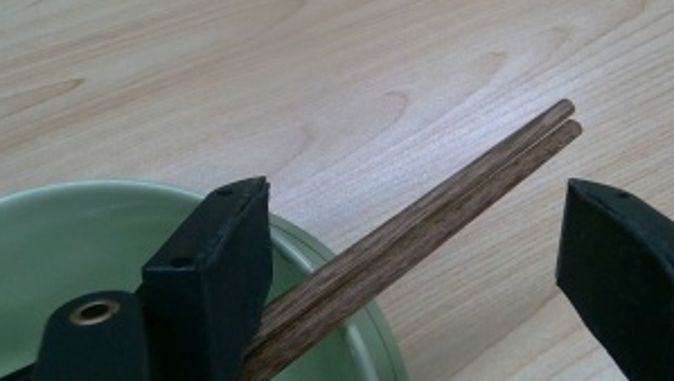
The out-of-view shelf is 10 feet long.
Query: I need to know which of pixel (x=249, y=82) and the pale green bowl at (x=364, y=364) is farther from the camera. Tell me briefly.
Result: Pixel (x=249, y=82) is more distant.
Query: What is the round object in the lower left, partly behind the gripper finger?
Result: A green bowl
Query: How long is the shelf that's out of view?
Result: The shelf is 10 feet long.
Query: Pixel (x=219, y=176) and pixel (x=373, y=5): how much farther off is the second one in metres? Tell me briefly.
Result: Approximately 0.033 m.
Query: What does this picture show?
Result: A pair of brown wooden chopsticks rests across a green bowl on a light wood-grain surface, with dark gripper fingers on either side.
Query: In this picture, how far from the camera is pixel (x=134, y=267) in metres? Tell me briefly.
Result: It's 0.131 m away.
Query: Let me know whether pixel (x=548, y=359) is farther from the camera than 0.1 m. Reply YES or NO.
Result: YES.
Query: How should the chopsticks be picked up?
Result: Grip both sticks together gently around the middle so they don't slip apart or roll.
